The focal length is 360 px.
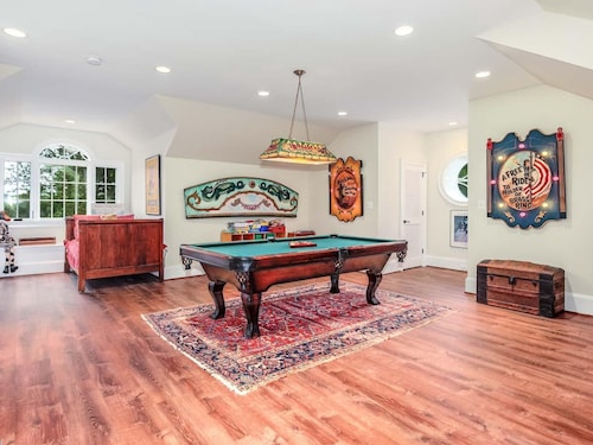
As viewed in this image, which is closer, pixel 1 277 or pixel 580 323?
pixel 580 323

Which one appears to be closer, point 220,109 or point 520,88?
point 520,88

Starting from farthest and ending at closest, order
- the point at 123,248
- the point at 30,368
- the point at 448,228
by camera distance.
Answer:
1. the point at 448,228
2. the point at 123,248
3. the point at 30,368

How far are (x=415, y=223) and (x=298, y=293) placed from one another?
3.25m

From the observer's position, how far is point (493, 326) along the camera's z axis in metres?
3.59

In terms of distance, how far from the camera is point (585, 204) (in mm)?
4017

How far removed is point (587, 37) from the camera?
2.82 m

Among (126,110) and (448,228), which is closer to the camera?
(126,110)

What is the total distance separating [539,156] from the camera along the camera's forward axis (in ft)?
14.1

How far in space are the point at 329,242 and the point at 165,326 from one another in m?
2.01

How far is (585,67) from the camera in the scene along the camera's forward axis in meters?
2.88

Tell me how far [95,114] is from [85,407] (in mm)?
5133

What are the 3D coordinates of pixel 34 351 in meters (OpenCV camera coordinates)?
(-2.17, 1.07, 3.01)

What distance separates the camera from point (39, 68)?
3917 mm

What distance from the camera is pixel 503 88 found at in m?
4.39

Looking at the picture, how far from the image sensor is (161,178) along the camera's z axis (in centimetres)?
609

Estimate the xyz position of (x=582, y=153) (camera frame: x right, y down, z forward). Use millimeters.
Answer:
(3241, -781, 4016)

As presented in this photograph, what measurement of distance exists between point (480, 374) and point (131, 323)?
323cm

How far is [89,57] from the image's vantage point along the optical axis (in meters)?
3.60

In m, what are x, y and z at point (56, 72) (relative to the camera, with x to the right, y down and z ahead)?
(-2.75, -1.71, 4.05)

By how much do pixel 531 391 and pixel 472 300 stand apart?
2329 millimetres

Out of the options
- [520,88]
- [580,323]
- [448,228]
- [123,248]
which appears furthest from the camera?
[448,228]

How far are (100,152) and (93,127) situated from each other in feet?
2.14
